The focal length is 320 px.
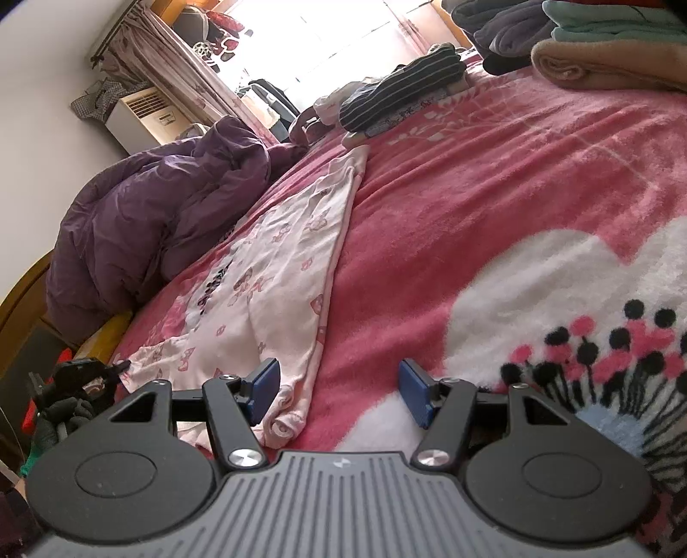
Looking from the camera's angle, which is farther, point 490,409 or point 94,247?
point 94,247

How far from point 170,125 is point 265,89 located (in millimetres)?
1120

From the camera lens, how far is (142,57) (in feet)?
5.098

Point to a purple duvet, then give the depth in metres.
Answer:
[150, 215], 0.729 metres

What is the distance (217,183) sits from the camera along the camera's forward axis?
2.528ft

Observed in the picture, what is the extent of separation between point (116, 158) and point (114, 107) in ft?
1.234

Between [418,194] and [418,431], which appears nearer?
[418,431]

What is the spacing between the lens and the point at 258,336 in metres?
0.237

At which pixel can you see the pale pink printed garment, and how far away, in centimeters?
(275,292), 25.9 centimeters

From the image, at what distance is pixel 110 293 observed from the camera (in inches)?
30.62

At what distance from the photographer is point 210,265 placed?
1.880ft

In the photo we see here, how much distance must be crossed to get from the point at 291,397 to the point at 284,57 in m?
3.609

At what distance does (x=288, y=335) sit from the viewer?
0.217 m

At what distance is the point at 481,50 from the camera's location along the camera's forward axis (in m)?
0.331

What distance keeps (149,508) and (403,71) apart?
46.8cm

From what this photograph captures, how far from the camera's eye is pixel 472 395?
8.3cm

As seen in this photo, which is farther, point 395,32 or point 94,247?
point 395,32

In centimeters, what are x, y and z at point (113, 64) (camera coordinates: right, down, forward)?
(-182.9, -180.5, 155.6)

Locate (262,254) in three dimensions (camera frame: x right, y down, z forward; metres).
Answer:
(-0.091, -0.040, 0.360)
